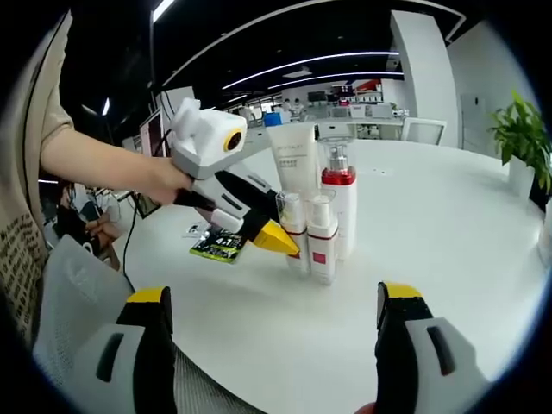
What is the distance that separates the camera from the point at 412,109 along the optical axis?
10.638ft

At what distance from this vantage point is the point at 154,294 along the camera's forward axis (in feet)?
0.260

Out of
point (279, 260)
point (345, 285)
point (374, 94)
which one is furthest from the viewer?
point (374, 94)

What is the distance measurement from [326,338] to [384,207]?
287mm

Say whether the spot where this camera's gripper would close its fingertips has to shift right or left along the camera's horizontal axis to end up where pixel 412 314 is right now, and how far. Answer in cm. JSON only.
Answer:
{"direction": "right", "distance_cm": 5.1}

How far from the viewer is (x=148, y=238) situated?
1.374 feet

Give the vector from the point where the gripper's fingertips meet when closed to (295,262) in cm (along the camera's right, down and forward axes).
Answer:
(1.5, 1.3, 8.5)

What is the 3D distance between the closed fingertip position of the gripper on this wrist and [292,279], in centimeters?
11.7

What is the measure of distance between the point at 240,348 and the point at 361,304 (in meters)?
0.149

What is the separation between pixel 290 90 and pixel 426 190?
566.4 cm

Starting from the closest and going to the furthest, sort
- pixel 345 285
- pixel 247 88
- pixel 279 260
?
pixel 345 285, pixel 279 260, pixel 247 88

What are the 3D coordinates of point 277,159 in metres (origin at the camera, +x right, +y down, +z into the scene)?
(0.004, -0.059, 0.221)

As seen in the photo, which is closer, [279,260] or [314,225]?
[314,225]

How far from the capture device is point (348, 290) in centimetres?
19.6

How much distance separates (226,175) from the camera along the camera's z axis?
0.216 m

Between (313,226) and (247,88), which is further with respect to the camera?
(247,88)

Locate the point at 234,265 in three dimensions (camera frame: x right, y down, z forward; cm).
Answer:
(-6.5, 9.6, 28.2)

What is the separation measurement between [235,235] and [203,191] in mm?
193

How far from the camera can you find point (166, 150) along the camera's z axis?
61.4cm

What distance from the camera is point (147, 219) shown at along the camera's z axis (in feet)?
1.790

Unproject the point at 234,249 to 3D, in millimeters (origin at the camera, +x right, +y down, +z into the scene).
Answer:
(-71, 77, 316)

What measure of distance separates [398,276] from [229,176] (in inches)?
10.13

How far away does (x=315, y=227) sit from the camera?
176 mm

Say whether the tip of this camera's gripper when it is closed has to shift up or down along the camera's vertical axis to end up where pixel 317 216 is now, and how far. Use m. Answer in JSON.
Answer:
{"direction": "up", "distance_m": 0.046}

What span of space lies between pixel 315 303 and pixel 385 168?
512 millimetres

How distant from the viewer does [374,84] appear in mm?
3751
